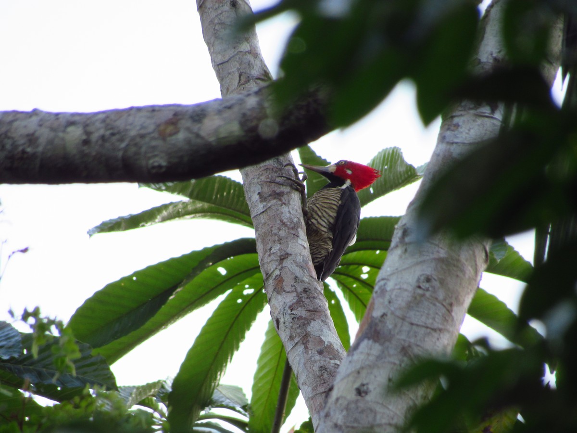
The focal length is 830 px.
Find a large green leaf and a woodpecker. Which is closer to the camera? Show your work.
Large green leaf: at (147, 295), depth ≈ 153.9 cm
Woodpecker: at (334, 213), depth ≈ 181.0 cm
Compare the depths: 153.9 < 181.0
Closer to the camera: large green leaf
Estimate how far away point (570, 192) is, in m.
0.76
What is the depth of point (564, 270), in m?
0.77
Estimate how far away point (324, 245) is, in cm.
171.4
